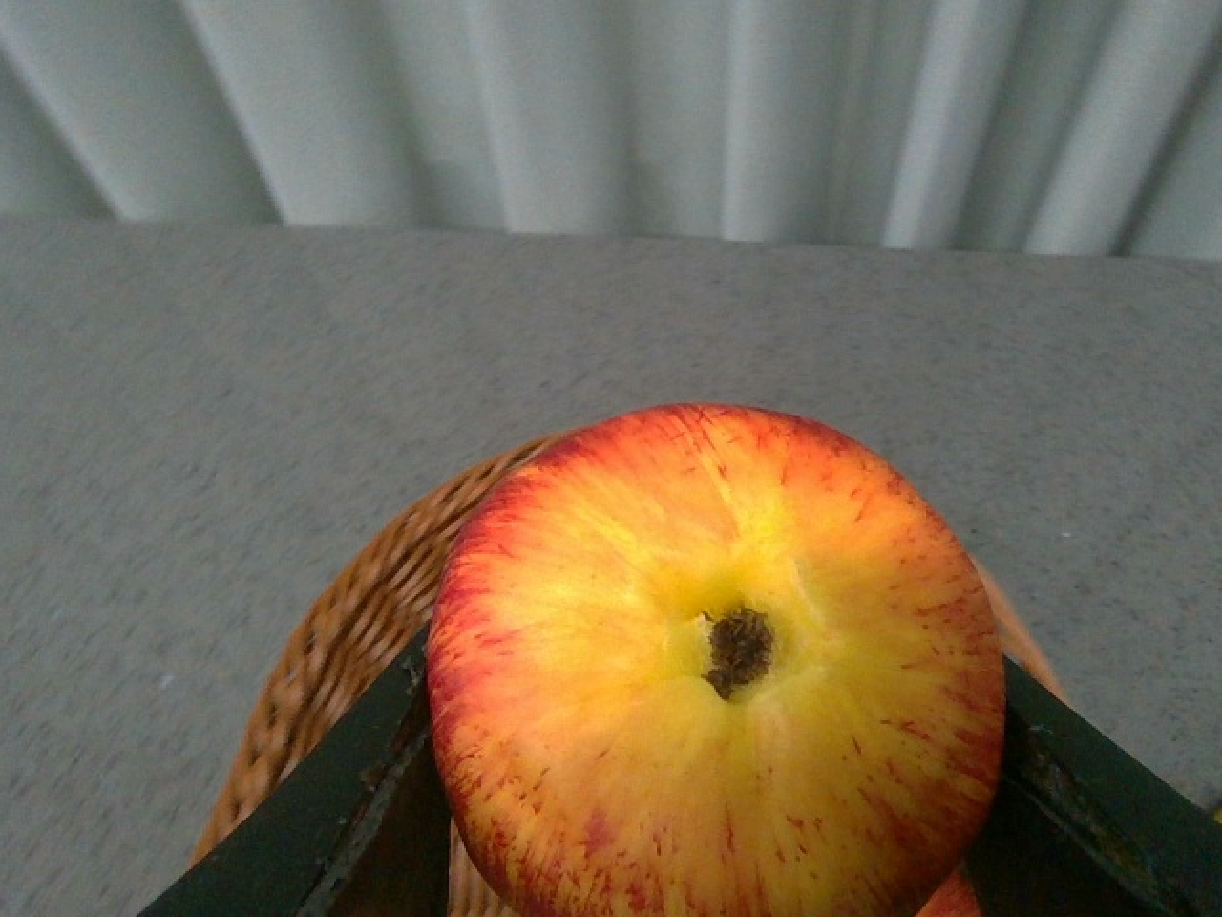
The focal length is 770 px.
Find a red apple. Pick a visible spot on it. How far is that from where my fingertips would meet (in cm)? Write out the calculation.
Where the fingertips would meet: at (677, 630), depth ≈ 10.2 cm
Red apple: at (718, 686), depth ≈ 7.0 cm
Ahead = object depth - fingertip depth = 7.0 - 10.2 = -3.2 cm
Right of the fingertips ≈ 0.1 cm
Down from the fingertips ≈ -0.1 cm
Straight-line distance = sqrt(ahead^2 + right^2 + down^2) = sqrt((-3.2)^2 + 0.1^2 + (-0.1)^2) = 3.2 cm
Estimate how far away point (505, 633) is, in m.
0.07
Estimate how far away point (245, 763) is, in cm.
23.1
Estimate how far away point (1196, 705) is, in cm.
28.3
